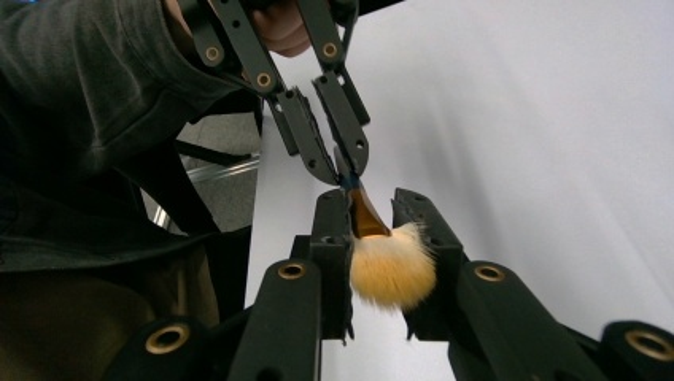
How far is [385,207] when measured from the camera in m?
0.274

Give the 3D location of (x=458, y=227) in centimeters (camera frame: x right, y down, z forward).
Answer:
(8.6, 2.6, 24.3)

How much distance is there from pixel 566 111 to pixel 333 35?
0.748 feet

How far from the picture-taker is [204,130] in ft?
4.992

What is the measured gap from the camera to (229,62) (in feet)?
0.456

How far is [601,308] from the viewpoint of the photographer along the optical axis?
187 mm

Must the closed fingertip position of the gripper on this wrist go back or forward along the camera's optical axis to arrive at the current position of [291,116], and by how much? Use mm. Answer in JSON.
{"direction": "forward", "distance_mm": 21}

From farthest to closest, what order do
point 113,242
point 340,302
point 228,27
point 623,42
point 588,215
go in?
point 113,242 > point 623,42 > point 588,215 > point 228,27 > point 340,302

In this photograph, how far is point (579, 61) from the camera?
0.298 metres

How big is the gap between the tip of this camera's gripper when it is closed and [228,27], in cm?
8.9

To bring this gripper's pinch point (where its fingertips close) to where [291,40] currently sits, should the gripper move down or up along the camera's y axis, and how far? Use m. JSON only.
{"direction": "up", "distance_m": 0.089}

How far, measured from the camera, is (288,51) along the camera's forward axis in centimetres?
20.1

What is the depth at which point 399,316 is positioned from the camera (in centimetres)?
22.0

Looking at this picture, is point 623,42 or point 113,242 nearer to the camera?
point 623,42

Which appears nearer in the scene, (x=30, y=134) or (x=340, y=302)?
(x=340, y=302)

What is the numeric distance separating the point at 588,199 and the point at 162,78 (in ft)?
0.997

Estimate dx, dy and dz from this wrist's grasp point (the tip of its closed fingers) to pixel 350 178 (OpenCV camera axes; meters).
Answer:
(-0.004, -0.011, 0.019)

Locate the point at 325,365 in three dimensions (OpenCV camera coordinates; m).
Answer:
(-0.007, 0.111, 0.218)

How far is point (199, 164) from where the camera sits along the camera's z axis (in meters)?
1.373

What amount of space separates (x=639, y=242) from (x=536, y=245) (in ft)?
0.175

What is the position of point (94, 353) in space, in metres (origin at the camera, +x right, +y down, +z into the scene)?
(-0.200, 0.135, 0.283)

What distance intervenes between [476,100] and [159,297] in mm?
367

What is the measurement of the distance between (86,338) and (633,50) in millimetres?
514

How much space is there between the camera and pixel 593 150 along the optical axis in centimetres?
24.4

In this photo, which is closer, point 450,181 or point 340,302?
point 340,302

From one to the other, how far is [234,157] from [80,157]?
99.7 cm

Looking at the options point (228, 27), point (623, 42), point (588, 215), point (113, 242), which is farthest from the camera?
point (113, 242)
